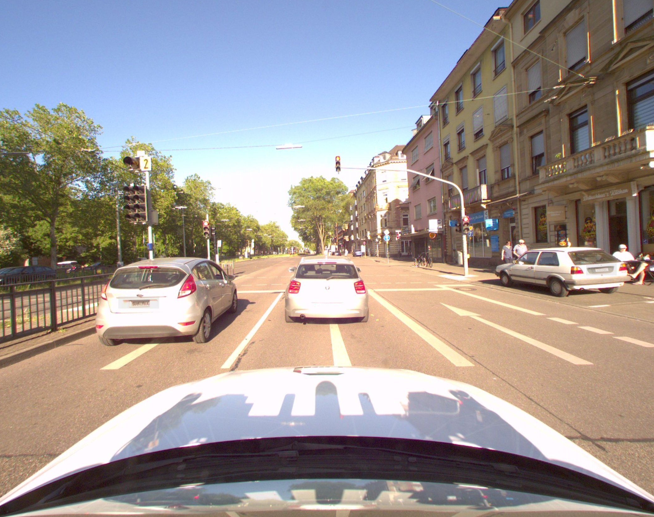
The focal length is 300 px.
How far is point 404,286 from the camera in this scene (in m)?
12.6

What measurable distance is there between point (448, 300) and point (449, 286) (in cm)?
338

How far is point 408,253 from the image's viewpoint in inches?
1808

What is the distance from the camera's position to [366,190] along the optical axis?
2500 inches

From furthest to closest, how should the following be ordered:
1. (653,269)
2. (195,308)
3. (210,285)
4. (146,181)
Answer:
1. (653,269)
2. (146,181)
3. (210,285)
4. (195,308)

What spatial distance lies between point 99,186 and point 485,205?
134ft

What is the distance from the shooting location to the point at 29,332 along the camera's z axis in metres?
4.96

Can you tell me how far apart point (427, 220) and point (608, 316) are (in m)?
24.8

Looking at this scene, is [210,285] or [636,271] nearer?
[210,285]

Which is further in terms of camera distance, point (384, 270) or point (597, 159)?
point (384, 270)

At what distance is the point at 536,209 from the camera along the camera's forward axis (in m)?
16.3

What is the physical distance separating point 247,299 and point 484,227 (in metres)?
18.0

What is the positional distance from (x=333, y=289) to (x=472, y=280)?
1030cm

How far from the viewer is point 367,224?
64.0 metres

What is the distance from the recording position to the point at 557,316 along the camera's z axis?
22.5 feet

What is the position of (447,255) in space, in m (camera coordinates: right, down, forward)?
(10.26, -0.26, 26.64)

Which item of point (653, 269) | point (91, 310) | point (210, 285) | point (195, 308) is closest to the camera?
point (195, 308)

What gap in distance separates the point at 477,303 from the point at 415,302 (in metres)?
1.63

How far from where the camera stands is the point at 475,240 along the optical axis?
969 inches

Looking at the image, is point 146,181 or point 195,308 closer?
point 195,308

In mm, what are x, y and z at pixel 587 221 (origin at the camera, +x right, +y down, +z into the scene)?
(11037, -1581, 13405)

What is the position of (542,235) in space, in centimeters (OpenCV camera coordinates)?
(1123, -122, 1644)

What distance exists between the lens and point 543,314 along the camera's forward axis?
7.17 metres
